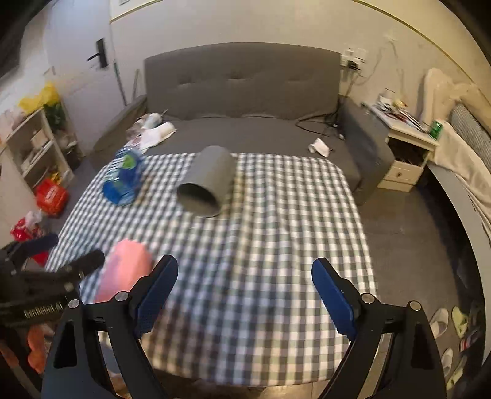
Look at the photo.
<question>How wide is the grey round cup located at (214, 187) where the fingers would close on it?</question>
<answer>6.6 cm</answer>
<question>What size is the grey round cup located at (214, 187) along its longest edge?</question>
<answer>11.3 cm</answer>
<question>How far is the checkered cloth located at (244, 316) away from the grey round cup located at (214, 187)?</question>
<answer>16.6 cm</answer>
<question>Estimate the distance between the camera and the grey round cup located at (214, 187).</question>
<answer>24.6 cm</answer>
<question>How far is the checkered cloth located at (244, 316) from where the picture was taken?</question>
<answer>19.1 cm</answer>
